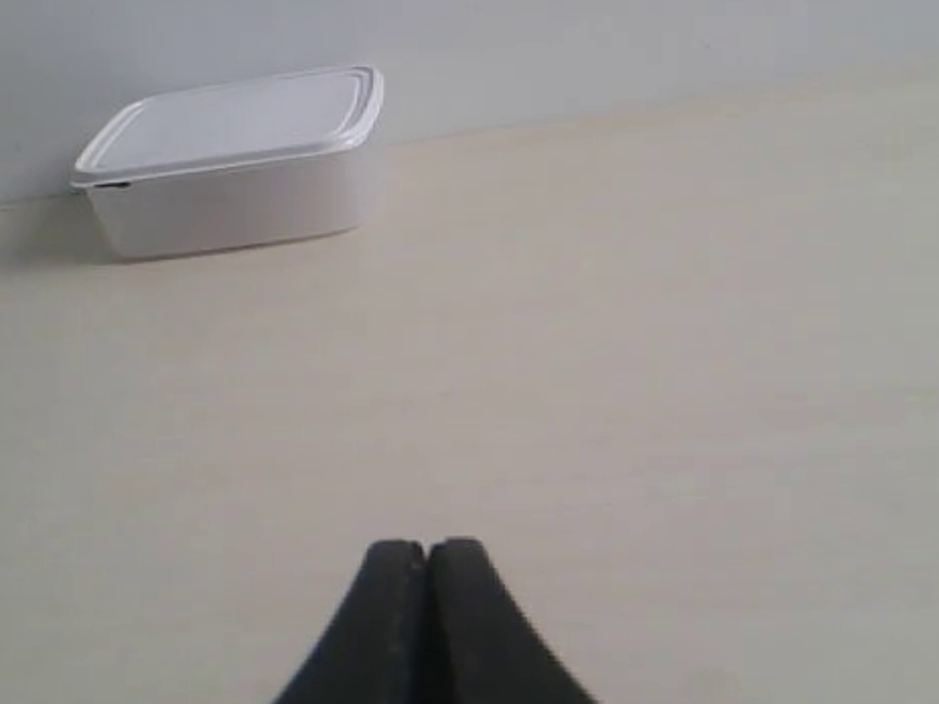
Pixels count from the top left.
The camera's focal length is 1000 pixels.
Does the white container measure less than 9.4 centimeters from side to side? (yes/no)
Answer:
no
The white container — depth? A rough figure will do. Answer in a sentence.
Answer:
Its depth is about 58 centimeters.
